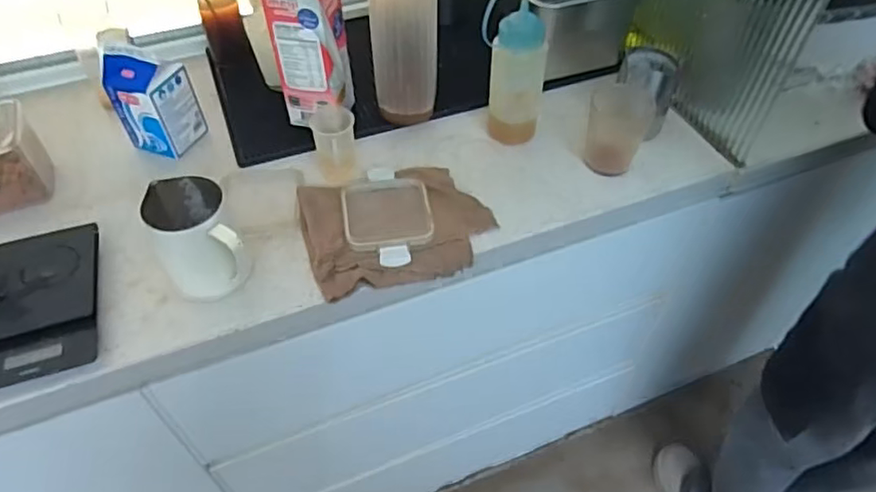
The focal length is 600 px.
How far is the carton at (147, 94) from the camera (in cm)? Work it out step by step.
Opposite edges: (116, 43), (178, 158)
Actual size ≈ 16.9 cm
Apparent size = √((178 - 116)² + (158 - 43)²) = 131 px
Depth = focal length · actual size / apparent size = 600 · 16.9 / 131 = 77.4 cm
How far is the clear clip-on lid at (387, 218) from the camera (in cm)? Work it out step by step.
Opposite edges: (386, 170), (386, 267)
Actual size ≈ 11.8 cm
Apparent size = 267 - 170 = 97 px
Depth = focal length · actual size / apparent size = 600 · 11.8 / 97 = 73.0 cm
